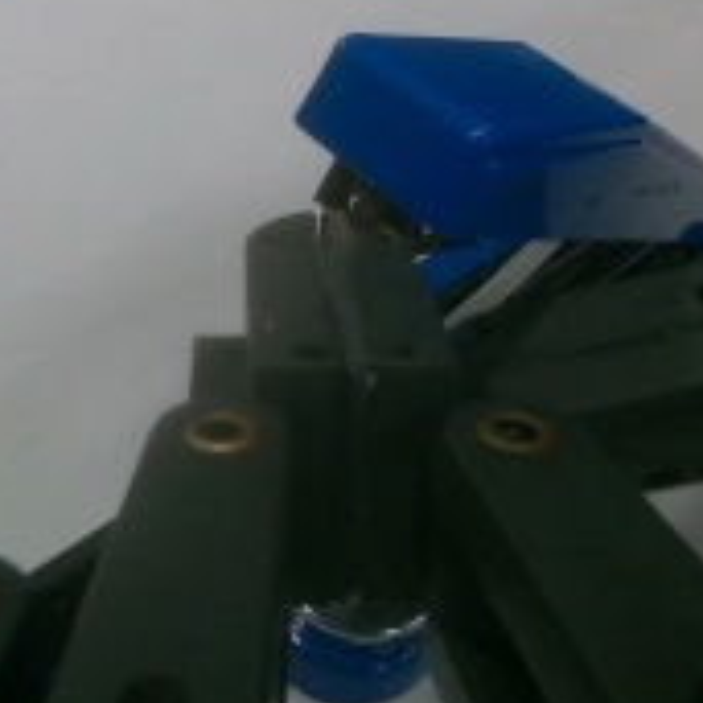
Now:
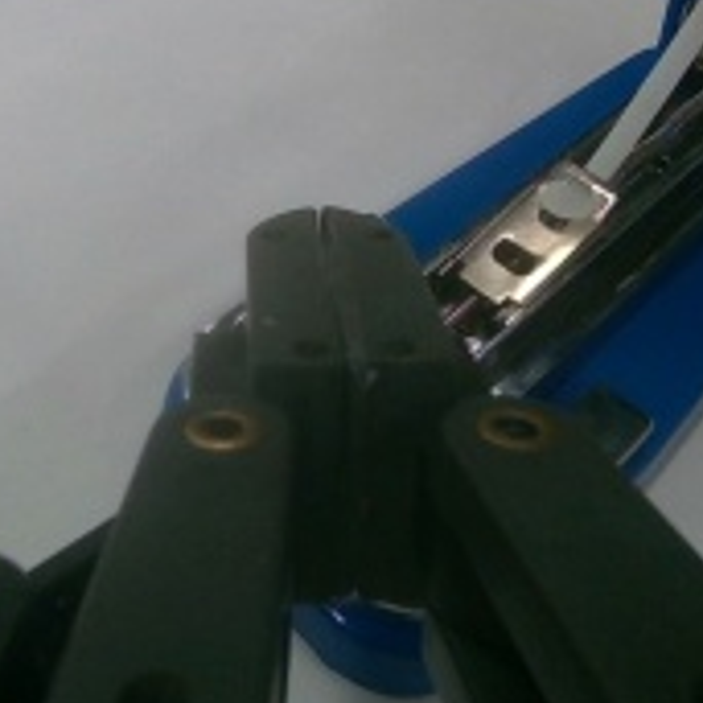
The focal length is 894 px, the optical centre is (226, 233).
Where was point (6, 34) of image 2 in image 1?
[27, 118]
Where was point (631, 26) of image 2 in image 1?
hidden
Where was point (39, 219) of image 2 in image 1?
[51, 294]
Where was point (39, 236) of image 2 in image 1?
[51, 309]
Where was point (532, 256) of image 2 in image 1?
moved
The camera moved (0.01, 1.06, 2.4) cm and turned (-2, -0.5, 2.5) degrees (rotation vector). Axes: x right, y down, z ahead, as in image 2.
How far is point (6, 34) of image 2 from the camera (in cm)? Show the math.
Match in image 1: (27, 118)
Lens distortion: small
Without the rotation = (27, 118) rotated by (2, 0.5, -2.5) degrees = (29, 95)
Disparity in y = 95 - 34 = 61 px
Pixels from centre = 95 - 233 = -138 px
Depth = (focal length * move down - pixels from centre * move ahead) / disparity = (894 * 1.06 - (-138) * 2.4) / 61 = (947.64 - (-331.2)) / 61 = 1278.84 / 61 = 21.0 cm
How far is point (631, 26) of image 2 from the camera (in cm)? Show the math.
Match in image 1: hidden, so can't triangulate
Estimated depth ≈ 19.9 cm
